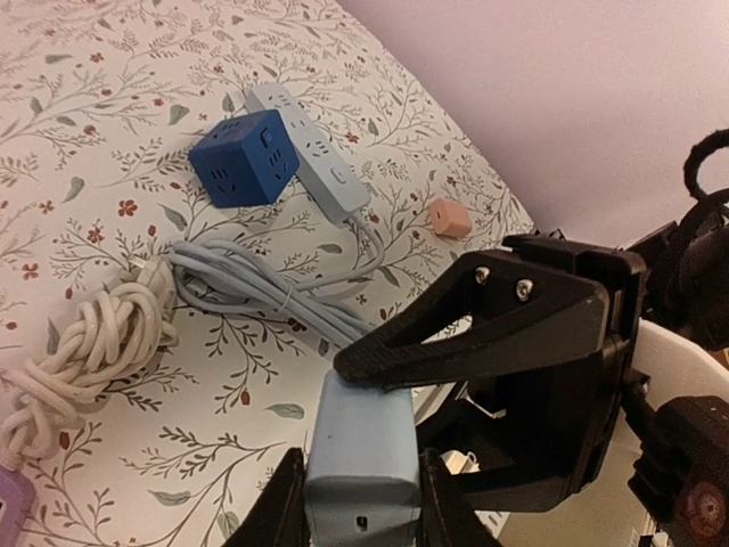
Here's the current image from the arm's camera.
Question: Which is farther out, pixel (568, 26) or pixel (34, 225)? Answer in JSON.
Answer: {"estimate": "pixel (568, 26)"}

Question: How far from the camera would you say pixel (563, 105) is? Use inches. Answer in JSON.
Answer: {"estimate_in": 22}

Question: How far off is pixel (304, 205) from whoever took this picture? Use inches. Answer in JSON.
Answer: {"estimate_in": 15}

Question: Kindly provide the distance between pixel (346, 244) and pixel (304, 205). Use inches. Answer in JSON.
Answer: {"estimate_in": 2}

Question: Report the depth difference of pixel (614, 198) with respect to pixel (346, 244). Use inches. Answer in JSON.
Answer: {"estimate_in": 8}

Question: Estimate the real-world distance between pixel (563, 105) and pixel (393, 201). Use inches. Answer in JSON.
Answer: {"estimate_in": 15}

Question: What's the straight distance from pixel (34, 225) over to pixel (568, 26)? Use inches. Answer in JSON.
Answer: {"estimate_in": 29}

Question: What's the depth of pixel (393, 201) in this frame? Use inches. Answer in JSON.
Answer: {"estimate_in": 17}

